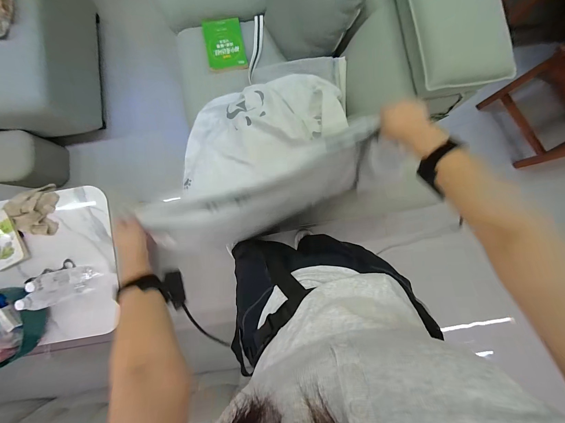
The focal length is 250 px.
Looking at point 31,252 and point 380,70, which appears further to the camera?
point 31,252

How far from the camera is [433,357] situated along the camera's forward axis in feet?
0.59

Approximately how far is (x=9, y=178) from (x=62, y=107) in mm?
402

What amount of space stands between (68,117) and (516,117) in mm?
2078

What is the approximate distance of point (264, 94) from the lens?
0.79m

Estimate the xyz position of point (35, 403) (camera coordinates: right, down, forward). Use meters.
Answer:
(-1.213, 0.945, 1.219)

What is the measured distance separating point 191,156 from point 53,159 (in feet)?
3.02

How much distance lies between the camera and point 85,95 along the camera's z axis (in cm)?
123.1

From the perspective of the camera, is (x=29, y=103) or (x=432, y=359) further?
(x=29, y=103)

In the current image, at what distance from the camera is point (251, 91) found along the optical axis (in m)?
0.80

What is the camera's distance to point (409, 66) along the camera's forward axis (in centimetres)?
68.7

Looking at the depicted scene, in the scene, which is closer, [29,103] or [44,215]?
[44,215]

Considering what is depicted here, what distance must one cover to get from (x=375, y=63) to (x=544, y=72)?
79.1 cm

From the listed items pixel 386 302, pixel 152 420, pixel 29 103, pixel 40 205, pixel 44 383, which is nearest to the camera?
pixel 152 420

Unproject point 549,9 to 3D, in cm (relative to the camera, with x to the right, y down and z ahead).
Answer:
(113.8, -86.4, 105.8)

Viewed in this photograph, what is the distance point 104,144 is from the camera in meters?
1.38

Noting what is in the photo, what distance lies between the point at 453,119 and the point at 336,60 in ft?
2.99

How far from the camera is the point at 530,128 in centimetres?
110.1

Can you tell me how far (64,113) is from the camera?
1.18 m

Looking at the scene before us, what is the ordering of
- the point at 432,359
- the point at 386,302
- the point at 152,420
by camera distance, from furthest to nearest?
the point at 386,302 > the point at 152,420 > the point at 432,359

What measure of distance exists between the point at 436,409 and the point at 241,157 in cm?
73.7

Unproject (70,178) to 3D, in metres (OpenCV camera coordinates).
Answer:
(-1.158, -0.181, 1.353)

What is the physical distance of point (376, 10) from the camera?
2.351 feet
